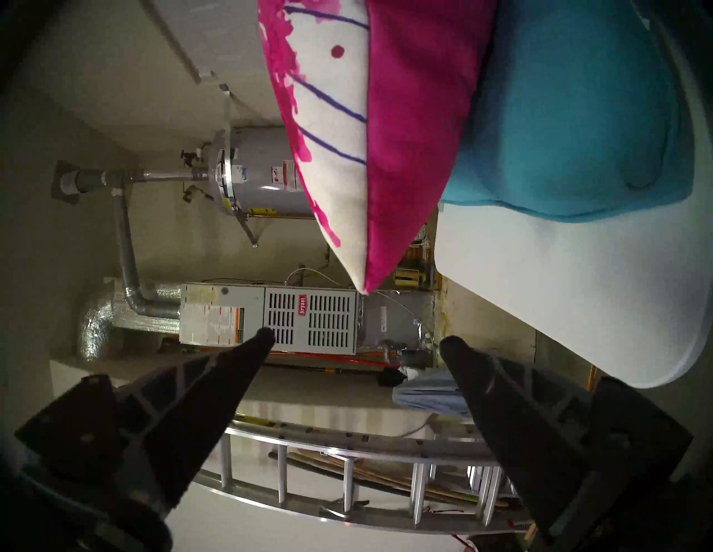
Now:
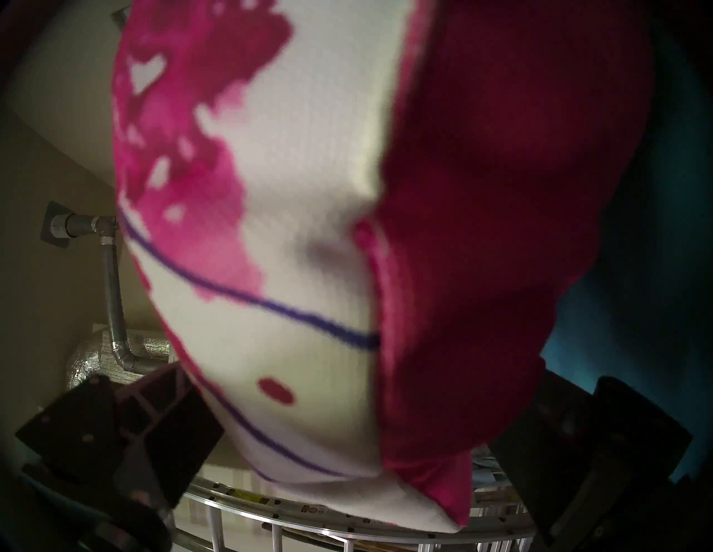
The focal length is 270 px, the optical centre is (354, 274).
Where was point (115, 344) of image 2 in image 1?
[128, 290]
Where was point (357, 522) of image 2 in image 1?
[356, 441]
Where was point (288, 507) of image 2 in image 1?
[293, 429]
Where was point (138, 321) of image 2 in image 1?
[148, 271]
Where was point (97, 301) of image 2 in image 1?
[107, 255]
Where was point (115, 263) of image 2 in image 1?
[125, 214]
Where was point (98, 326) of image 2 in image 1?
[109, 279]
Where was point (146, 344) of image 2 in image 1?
[158, 290]
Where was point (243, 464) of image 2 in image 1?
[251, 396]
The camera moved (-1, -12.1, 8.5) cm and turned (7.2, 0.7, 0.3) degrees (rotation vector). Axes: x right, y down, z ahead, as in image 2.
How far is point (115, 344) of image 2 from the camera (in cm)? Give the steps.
Same point in image 1: (128, 290)
Lens distortion: too large to triangulate
Depth by eye ~ 136.1 cm
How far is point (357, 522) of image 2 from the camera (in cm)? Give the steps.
Same point in image 1: (356, 441)
Lens distortion: too large to triangulate
Depth by eye ~ 90.5 cm
